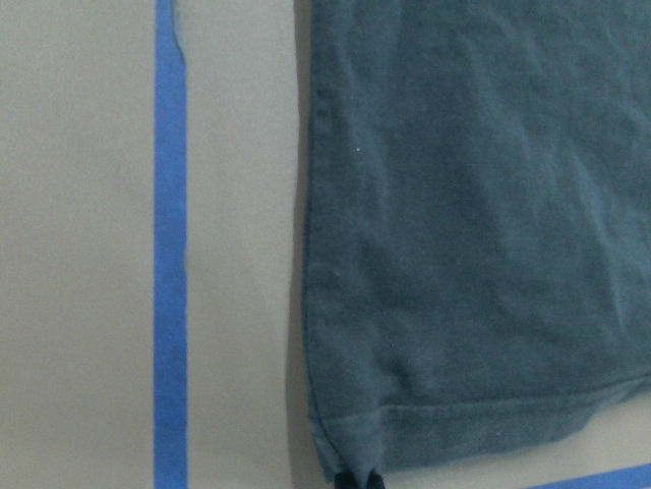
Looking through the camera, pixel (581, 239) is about 18.8 cm away.
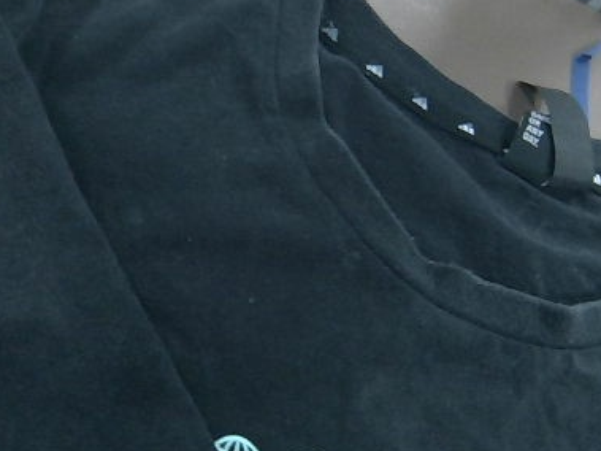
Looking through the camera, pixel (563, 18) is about 34.1 cm away.
